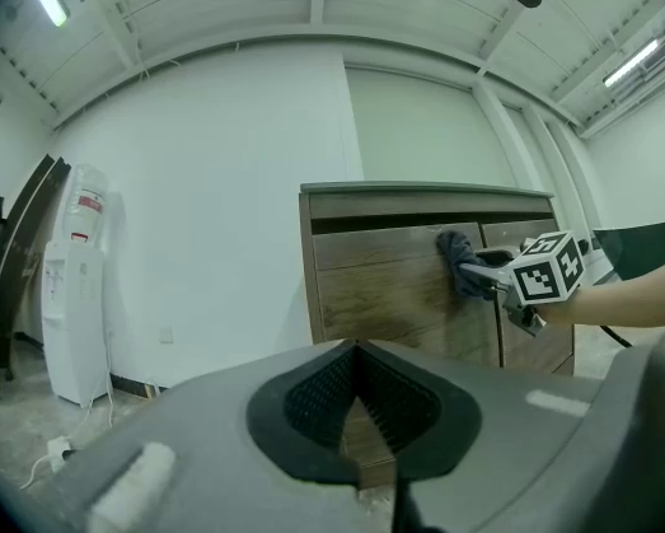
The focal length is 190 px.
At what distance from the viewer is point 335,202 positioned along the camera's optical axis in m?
0.325

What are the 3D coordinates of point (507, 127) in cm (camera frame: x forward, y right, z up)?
(109.0, 163.8, 128.2)

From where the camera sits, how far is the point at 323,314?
0.998 feet

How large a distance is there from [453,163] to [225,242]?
5.089 ft

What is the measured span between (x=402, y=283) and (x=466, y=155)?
1525 millimetres

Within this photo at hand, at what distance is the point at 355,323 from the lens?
307 millimetres

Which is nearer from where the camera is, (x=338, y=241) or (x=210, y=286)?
(x=338, y=241)

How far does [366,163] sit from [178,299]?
1263 mm

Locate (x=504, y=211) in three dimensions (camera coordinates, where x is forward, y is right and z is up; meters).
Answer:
(0.349, 0.416, 0.126)

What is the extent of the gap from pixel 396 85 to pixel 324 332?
6.468 feet

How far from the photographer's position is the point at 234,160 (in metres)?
0.871

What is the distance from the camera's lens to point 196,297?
793 mm

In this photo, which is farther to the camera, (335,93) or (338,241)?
(335,93)

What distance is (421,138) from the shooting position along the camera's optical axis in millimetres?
1130

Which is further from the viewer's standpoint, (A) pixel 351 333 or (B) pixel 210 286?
(B) pixel 210 286

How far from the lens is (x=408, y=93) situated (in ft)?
3.896

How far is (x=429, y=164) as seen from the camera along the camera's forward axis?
3.625 ft
